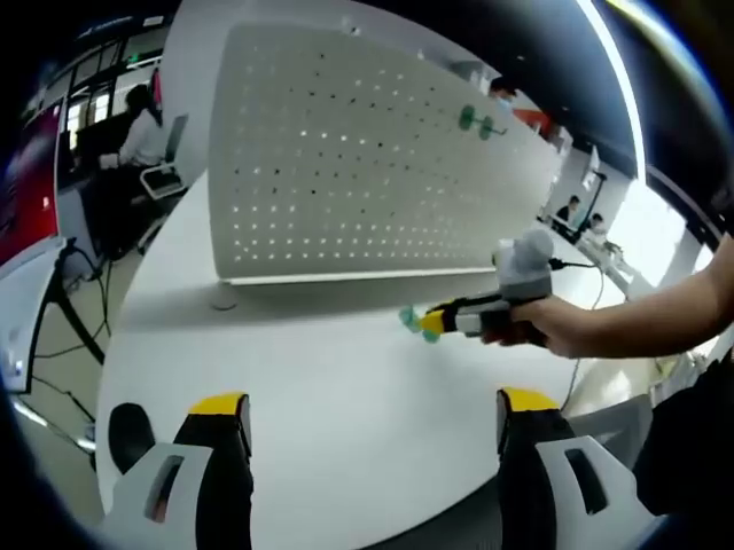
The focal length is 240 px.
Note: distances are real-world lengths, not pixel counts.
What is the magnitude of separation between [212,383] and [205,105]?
239.5 cm

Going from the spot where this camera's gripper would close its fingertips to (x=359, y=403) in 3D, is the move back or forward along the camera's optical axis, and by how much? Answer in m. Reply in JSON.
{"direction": "forward", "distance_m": 0.127}

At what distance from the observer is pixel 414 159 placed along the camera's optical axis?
1.048ft

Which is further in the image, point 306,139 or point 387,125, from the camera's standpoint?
point 387,125

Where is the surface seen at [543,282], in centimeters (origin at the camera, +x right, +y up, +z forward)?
(18.3, -0.2, 21.3)

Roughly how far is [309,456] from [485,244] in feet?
1.735

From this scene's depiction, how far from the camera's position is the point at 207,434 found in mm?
62

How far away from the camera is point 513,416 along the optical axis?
75mm

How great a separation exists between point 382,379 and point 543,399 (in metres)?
0.225

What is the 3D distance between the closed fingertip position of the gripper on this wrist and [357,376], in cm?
17.0

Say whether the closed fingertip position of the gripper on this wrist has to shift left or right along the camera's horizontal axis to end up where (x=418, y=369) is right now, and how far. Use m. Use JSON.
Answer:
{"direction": "right", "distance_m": 0.066}

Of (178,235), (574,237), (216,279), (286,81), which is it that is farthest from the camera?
(574,237)

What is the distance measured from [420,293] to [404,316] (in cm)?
8.2

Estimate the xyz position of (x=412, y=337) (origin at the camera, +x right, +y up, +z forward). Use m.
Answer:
(0.061, -0.084, 0.352)

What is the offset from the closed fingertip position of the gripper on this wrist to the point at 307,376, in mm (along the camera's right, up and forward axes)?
(-71, -62, 140)

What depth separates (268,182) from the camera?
10.53 inches

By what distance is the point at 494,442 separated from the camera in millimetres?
231

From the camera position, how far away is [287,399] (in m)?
0.233

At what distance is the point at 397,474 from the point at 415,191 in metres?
0.378

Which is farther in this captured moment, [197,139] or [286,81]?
[197,139]

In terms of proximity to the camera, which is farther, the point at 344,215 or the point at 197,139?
the point at 197,139

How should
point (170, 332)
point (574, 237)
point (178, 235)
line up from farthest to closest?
point (574, 237) > point (178, 235) > point (170, 332)

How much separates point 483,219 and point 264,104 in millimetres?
440

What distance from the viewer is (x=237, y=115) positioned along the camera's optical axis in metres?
0.196

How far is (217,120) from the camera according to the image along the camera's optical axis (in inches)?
7.42

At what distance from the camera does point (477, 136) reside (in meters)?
0.323

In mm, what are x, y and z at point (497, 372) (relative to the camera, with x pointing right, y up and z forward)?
(198, -145, 328)
